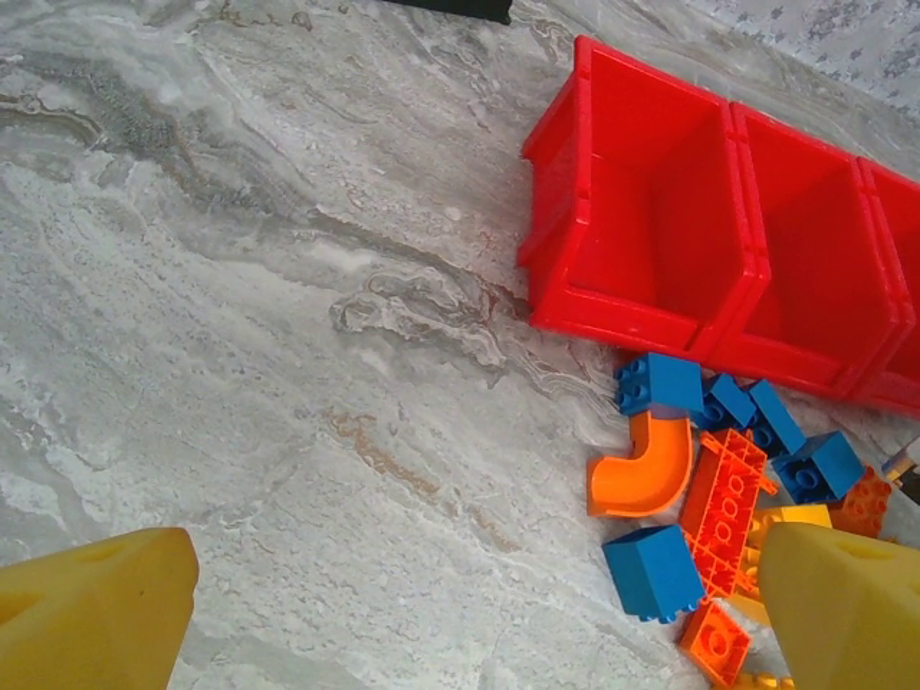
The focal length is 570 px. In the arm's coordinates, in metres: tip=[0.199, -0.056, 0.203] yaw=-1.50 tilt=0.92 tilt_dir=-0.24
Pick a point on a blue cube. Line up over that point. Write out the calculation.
Blue cube: pixel (825, 467)
Where the gripper would land: (320, 577)
Offset right in the image ≈ 0.306 m
Offset up in the image ≈ 0.068 m
Image right, in the arm's axes = (cos(yaw), sin(yaw)) = (cos(-1.50), sin(-1.50)) = (0.071, -0.997)
Image up, in the arm's axes = (-sin(yaw), cos(yaw)) = (0.997, 0.071)
Move = offset right × image right + offset up × image up = 0.306 × (0.071, -0.997) + 0.068 × (0.997, 0.071) = (0.090, -0.300) m
Goal = tip + move = (0.199, -0.056) + (0.090, -0.300) = (0.289, -0.356) m
Length of the move = √(0.090² + (-0.300)²) = 0.313 m
Lined up to begin with (within 0.02 m)? 0.313 ≥ 0.02, so no
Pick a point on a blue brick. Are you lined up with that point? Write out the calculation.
Blue brick: pixel (650, 561)
Where the gripper would land: (320, 577)
Offset right in the image ≈ 0.162 m
Offset up in the image ≈ 0.010 m
Image right, in the arm's axes = (cos(yaw), sin(yaw)) = (cos(-1.50), sin(-1.50)) = (0.071, -0.997)
Image up, in the arm's axes = (-sin(yaw), cos(yaw)) = (0.997, 0.071)
Move = offset right × image right + offset up × image up = 0.162 × (0.071, -0.997) + 0.010 × (0.997, 0.071) = (0.021, -0.161) m
Goal = tip + move = (0.199, -0.056) + (0.021, -0.161) = (0.220, -0.217) m
Length of the move = √(0.021² + (-0.161)²) = 0.162 m
Lined up (within 0.02 m)? 0.162 ≥ 0.02, so no
